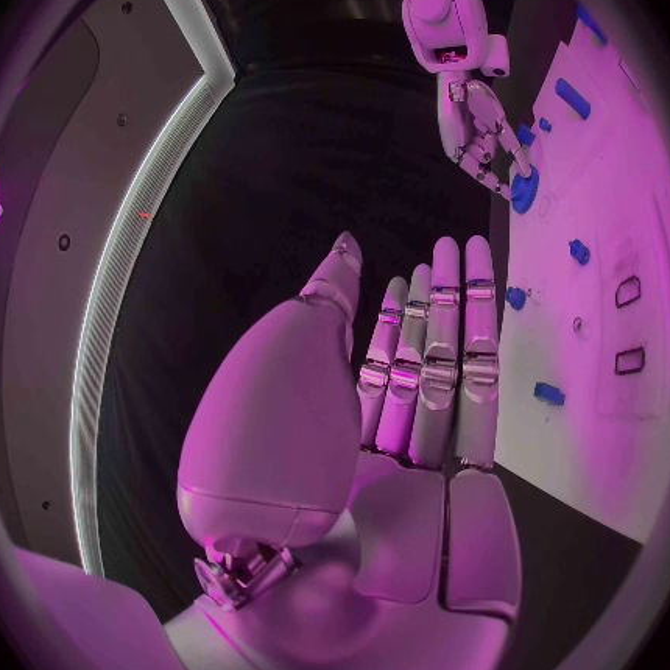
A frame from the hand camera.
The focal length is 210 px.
pixel (237, 220) camera distance - 0.682 m
pixel (164, 324) distance from viewpoint - 0.670 m
camera-nearest of pixel (220, 183) and pixel (200, 299) - Pixel (200, 299)
depth of pixel (307, 128) - 0.701 m
3D dist pixel (307, 128) to pixel (164, 324) - 0.851 m
